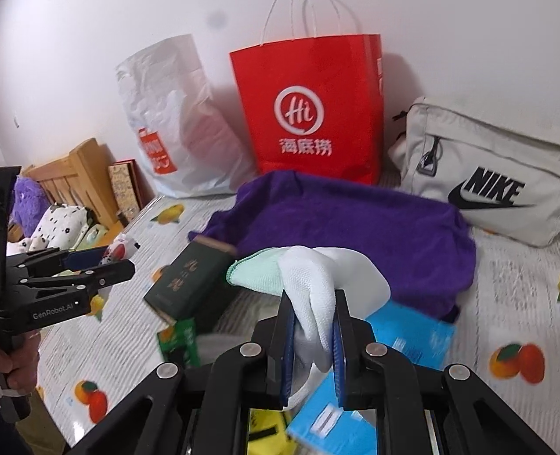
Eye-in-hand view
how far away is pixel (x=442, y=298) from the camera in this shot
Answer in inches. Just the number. 9.4
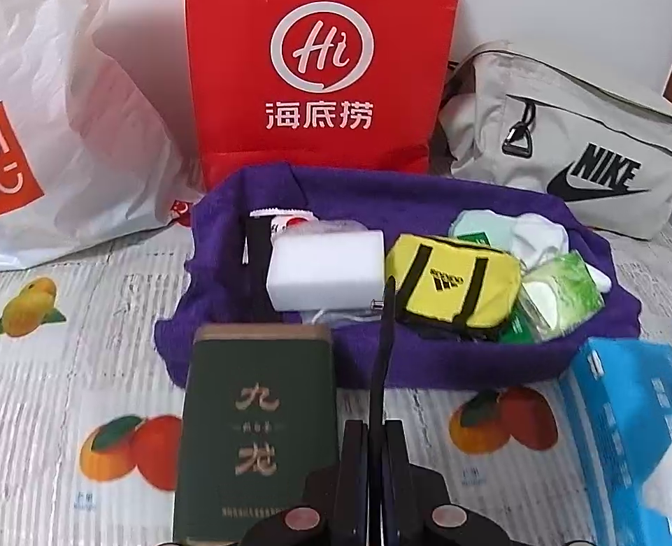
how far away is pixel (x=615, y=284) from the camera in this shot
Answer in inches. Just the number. 12.6
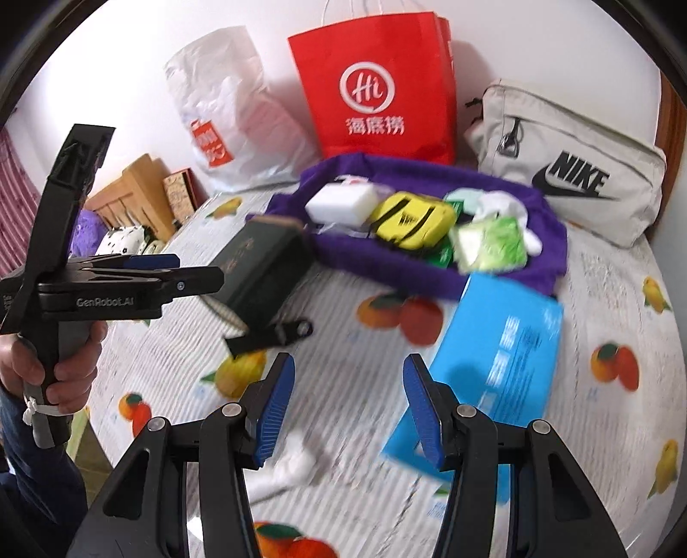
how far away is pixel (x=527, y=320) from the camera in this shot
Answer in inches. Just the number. 6.0
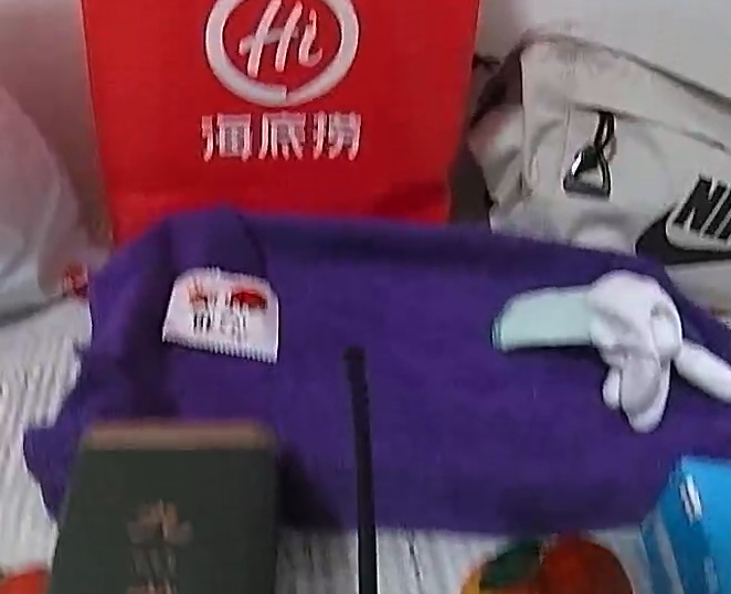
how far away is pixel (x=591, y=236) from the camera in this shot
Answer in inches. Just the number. 17.9
